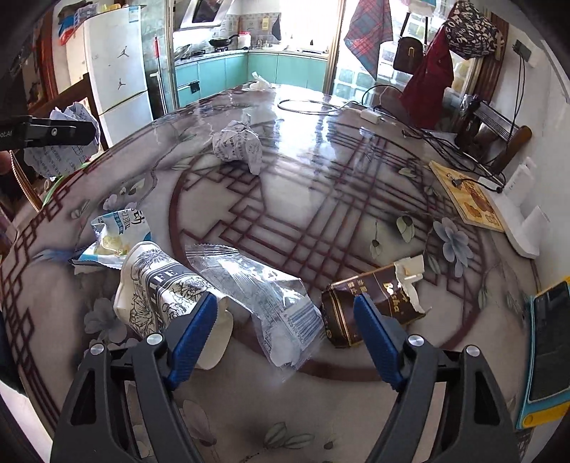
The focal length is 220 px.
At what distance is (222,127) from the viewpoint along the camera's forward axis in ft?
1.136

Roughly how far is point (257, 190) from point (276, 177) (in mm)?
35

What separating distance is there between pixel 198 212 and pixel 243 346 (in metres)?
0.142

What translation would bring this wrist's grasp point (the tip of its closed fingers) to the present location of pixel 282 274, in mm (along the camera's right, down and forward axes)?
(-3, -15, 11)

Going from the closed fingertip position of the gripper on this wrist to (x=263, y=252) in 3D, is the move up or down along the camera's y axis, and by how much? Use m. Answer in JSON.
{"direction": "up", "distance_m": 0.025}

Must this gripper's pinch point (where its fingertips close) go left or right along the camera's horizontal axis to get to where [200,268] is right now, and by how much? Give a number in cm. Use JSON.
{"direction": "left", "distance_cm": 6.1}

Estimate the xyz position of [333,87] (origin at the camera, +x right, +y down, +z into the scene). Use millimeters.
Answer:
(247, -796, 918)

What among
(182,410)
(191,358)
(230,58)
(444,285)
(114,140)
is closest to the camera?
(191,358)

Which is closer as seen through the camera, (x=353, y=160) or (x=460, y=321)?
(x=460, y=321)

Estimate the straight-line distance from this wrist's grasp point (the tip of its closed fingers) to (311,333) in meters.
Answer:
0.029

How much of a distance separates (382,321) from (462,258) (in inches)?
8.64

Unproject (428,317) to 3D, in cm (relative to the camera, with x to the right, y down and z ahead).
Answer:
(13.1, 7.1, 16.1)

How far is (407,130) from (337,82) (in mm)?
701

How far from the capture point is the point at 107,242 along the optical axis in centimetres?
16.1

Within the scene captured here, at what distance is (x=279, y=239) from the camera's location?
20.2 centimetres

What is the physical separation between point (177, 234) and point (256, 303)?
0.122 m

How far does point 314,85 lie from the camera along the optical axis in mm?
2091

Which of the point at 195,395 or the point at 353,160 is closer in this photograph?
the point at 195,395

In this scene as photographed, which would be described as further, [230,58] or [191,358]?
[230,58]

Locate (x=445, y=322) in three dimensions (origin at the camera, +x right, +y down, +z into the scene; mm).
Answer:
(153, 78, 158)

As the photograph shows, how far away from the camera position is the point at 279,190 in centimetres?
24.4

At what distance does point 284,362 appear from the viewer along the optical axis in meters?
0.127

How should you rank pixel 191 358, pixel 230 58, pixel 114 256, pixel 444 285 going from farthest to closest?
1. pixel 230 58
2. pixel 444 285
3. pixel 114 256
4. pixel 191 358

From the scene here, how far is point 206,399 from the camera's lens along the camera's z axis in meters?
0.114

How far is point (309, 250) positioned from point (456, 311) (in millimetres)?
168

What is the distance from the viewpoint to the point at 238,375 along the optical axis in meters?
0.128

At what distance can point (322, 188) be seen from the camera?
254 millimetres
